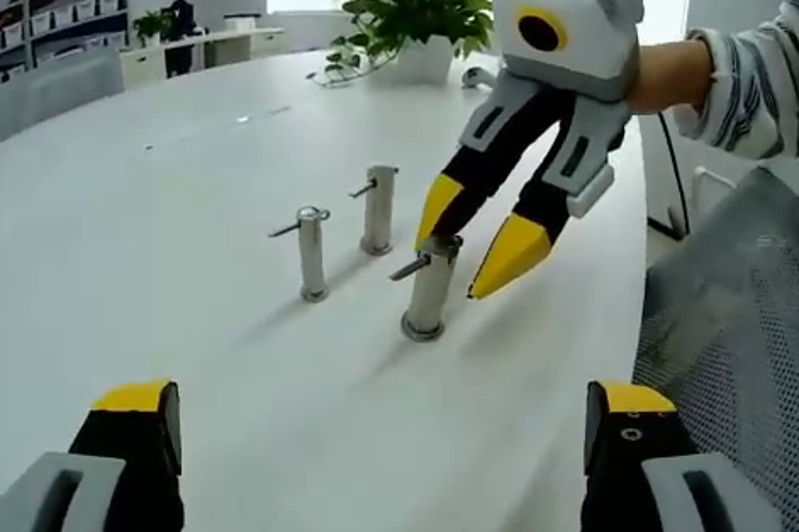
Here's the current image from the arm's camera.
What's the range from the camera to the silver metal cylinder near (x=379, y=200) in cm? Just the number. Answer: 25.1
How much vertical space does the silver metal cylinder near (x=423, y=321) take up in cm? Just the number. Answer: 6.3
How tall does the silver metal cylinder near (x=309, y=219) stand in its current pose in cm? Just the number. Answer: 6.4
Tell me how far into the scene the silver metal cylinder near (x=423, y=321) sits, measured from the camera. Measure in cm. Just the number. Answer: 20.4
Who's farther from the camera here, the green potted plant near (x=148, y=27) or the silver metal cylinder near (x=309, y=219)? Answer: green potted plant
